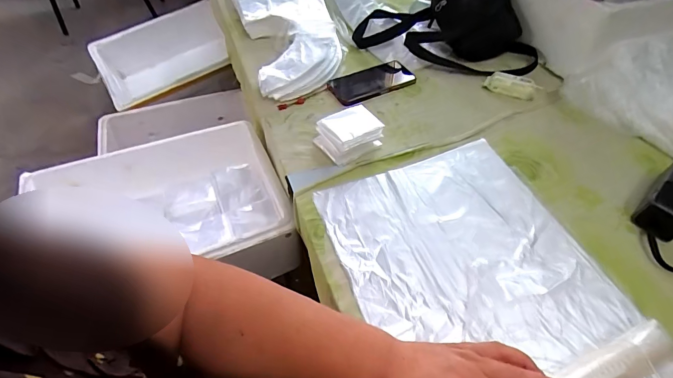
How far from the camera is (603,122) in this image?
0.603 meters

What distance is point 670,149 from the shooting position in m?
0.570

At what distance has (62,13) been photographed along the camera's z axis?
206.9 cm

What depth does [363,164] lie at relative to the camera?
1.885 ft

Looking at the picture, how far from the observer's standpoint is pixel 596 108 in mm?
610

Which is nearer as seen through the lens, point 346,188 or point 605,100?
point 346,188

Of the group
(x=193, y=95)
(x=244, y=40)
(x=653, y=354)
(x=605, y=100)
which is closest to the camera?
(x=653, y=354)

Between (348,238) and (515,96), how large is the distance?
1.431ft

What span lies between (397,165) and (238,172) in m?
0.329

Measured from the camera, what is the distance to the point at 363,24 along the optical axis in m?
0.835

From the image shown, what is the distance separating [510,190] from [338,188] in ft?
0.852

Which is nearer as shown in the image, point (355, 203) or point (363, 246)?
point (363, 246)

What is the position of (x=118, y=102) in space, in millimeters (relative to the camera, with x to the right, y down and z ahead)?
(-774, -310, 1330)

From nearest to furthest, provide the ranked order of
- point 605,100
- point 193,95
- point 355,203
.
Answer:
1. point 355,203
2. point 605,100
3. point 193,95

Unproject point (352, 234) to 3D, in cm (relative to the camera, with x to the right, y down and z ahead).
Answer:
(2.3, 6.2, 49.3)

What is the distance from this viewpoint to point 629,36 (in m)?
0.612

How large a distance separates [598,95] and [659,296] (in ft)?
1.169

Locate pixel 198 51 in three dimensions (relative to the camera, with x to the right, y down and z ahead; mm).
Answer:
(-587, -590, 1568)

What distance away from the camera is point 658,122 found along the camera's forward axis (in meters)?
0.584

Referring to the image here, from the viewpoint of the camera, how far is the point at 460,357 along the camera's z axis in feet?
1.113

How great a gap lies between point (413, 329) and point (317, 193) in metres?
0.232

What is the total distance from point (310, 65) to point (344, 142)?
237mm

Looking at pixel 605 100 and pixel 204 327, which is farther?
pixel 605 100
